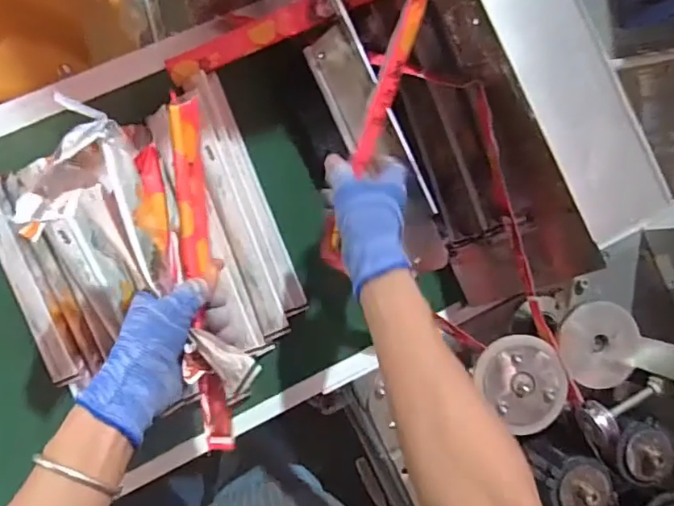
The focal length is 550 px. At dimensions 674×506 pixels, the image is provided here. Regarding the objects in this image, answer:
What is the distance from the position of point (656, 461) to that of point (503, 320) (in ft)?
0.661

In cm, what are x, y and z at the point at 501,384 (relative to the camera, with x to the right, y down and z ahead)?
(15.6, 12.4, 51.9)

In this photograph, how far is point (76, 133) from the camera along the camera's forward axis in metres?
0.402

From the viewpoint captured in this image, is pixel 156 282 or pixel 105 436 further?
pixel 156 282

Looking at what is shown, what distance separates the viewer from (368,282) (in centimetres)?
42.8

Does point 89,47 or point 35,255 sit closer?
point 35,255

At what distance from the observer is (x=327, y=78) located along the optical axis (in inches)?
22.45

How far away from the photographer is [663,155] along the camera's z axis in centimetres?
148.8

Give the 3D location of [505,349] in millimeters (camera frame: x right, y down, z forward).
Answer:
(159, 91, 519)

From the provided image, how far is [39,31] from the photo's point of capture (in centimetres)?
64.7

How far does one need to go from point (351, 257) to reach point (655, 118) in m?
1.372

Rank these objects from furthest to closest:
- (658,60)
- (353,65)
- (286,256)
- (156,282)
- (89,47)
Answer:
(658,60) → (89,47) → (286,256) → (353,65) → (156,282)

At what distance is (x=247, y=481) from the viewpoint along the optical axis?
2.246ft

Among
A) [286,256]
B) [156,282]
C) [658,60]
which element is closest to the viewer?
[156,282]

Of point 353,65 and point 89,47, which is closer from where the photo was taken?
point 353,65

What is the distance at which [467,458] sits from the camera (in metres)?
0.351

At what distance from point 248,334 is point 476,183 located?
0.292 meters

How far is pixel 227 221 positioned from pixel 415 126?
22.9 cm

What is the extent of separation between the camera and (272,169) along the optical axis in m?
0.613

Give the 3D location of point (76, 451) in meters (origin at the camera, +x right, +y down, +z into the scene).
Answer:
(-0.164, 0.125, 0.345)

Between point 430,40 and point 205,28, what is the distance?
9.80 inches

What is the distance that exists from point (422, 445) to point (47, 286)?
41.6cm

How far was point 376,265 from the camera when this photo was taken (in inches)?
16.61
